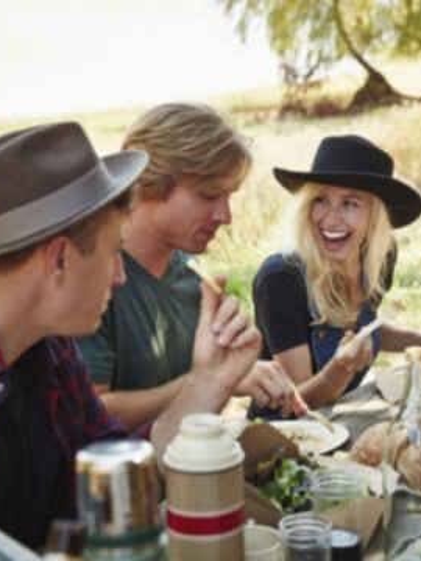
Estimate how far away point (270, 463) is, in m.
1.842
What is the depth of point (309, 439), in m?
2.512
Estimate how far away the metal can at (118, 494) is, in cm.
113.0
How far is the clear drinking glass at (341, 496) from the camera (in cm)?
192.1
